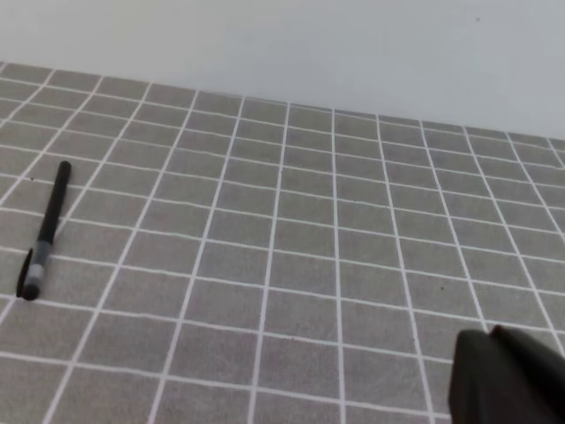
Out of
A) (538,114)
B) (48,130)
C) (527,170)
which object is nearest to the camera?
(48,130)

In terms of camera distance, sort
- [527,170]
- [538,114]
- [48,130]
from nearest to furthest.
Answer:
[48,130] → [527,170] → [538,114]

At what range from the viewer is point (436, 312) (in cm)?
35.7

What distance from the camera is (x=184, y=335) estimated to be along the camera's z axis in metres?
0.311

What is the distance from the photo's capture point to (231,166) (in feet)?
1.523

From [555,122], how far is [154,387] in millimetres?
518

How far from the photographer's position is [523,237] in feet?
1.447

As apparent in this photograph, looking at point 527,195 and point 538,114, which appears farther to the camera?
point 538,114

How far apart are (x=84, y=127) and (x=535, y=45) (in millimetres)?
437

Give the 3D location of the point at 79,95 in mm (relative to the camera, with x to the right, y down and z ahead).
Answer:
(-185, -126, 516)

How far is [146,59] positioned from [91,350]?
0.349 m

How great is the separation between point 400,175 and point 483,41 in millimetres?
165

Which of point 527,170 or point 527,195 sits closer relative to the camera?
point 527,195

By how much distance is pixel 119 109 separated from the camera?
510 millimetres

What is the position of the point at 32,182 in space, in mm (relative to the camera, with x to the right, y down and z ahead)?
(-180, -34, 403)

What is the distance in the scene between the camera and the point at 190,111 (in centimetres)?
53.0

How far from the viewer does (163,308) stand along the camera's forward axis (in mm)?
325

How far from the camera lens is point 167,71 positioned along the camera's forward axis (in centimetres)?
55.6

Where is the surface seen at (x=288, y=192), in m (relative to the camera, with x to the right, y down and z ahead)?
(0.012, -0.030, 0.446)

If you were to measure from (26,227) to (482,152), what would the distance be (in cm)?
43.1

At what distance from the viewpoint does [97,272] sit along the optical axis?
0.340 meters

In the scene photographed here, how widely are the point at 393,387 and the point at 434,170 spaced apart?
0.868 feet

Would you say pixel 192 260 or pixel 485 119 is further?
pixel 485 119
